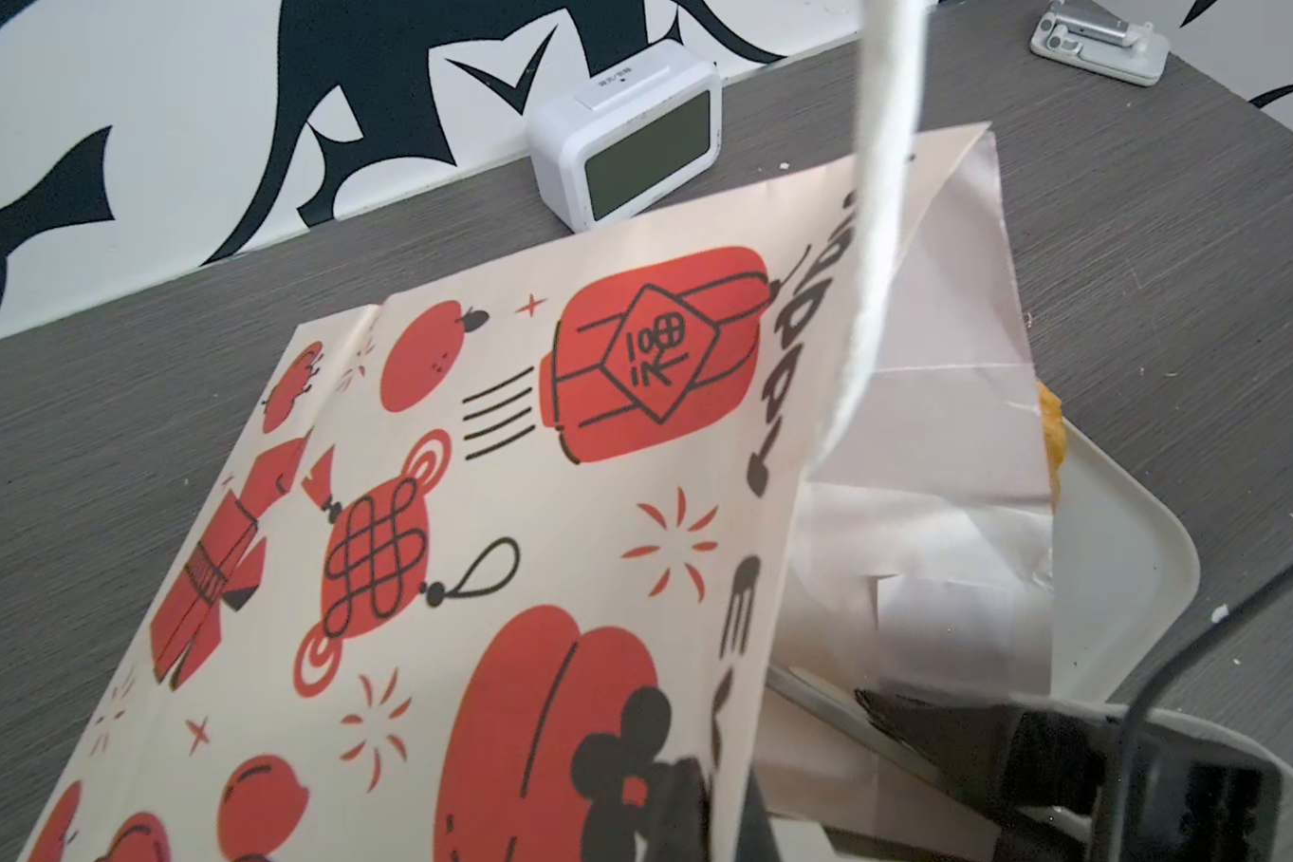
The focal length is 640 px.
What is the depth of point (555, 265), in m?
0.195
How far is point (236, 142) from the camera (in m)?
0.422
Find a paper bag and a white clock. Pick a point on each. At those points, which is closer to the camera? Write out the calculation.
Paper bag: at (457, 627), depth ≈ 14.9 cm
White clock: at (628, 137), depth ≈ 41.0 cm
Compare the depths: 14.9 < 41.0
Closer to the camera: paper bag
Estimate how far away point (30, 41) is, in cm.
34.3
